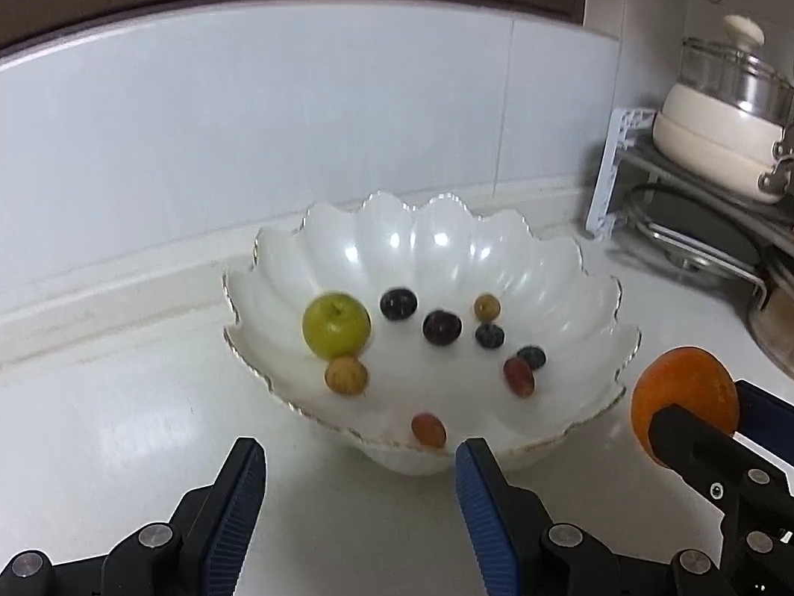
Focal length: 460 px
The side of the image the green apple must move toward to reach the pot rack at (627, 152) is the right.
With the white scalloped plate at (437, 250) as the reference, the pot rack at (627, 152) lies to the right in the picture.
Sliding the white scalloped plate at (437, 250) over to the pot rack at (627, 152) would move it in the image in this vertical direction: up.
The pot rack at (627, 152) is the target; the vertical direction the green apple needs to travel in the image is up.
